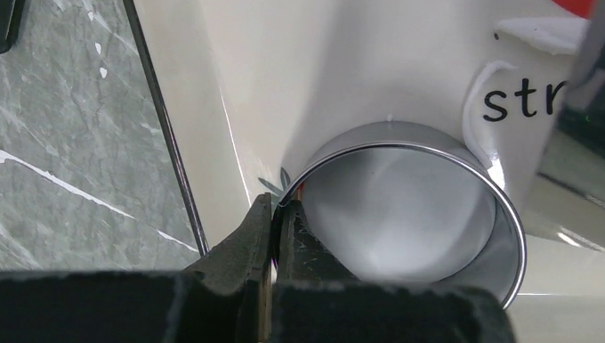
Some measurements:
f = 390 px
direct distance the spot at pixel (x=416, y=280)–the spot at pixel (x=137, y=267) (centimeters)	14.9
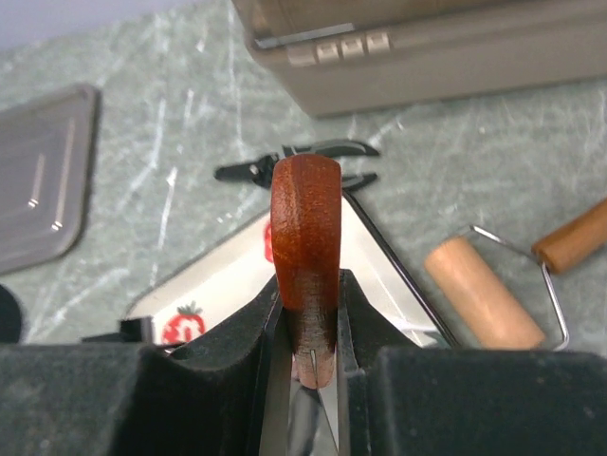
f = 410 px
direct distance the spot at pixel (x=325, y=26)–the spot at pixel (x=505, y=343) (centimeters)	26.7
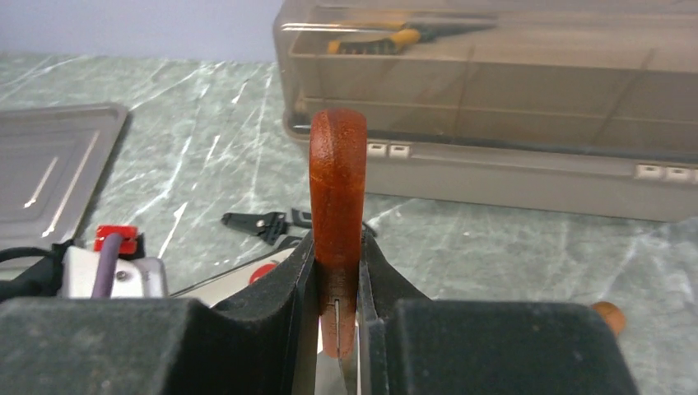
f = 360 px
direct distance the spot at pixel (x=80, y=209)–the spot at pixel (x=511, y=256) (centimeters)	51.1
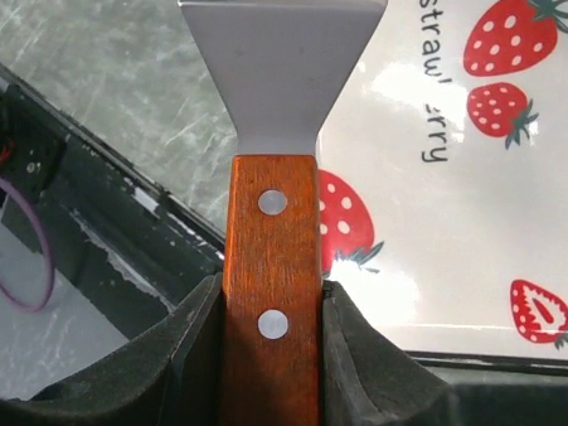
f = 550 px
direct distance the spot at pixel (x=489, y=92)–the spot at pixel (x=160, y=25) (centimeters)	28.5
